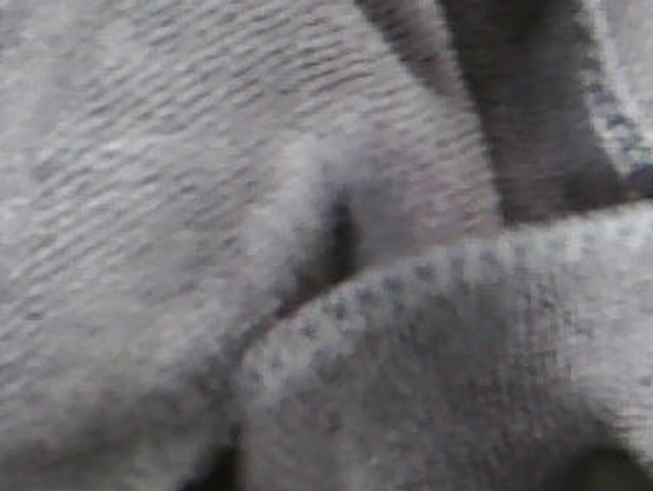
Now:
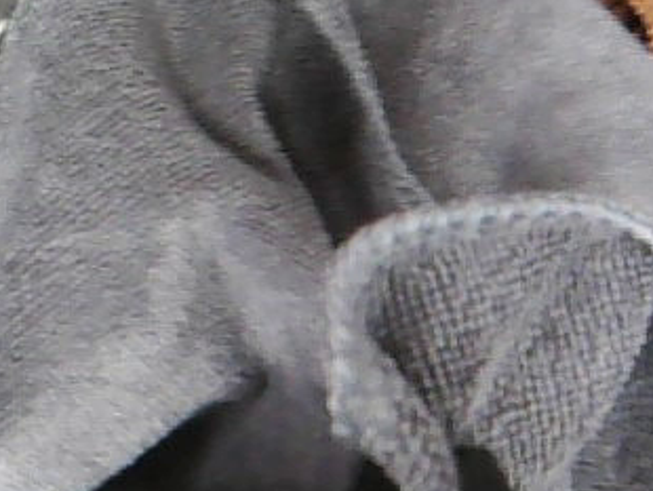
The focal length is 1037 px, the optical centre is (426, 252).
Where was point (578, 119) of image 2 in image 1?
out of view
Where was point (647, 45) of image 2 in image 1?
out of view
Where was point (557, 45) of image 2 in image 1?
out of view
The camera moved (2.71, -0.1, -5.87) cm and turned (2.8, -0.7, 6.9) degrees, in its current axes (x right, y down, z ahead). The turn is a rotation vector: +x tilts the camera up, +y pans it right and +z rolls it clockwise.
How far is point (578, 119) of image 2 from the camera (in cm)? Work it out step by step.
Same point in image 1: out of view, so can't triangulate
Depth by eye ≈ 21.0 cm
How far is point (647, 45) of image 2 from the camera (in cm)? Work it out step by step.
Same point in image 1: out of view, so can't triangulate
Depth by eye ≈ 25.7 cm
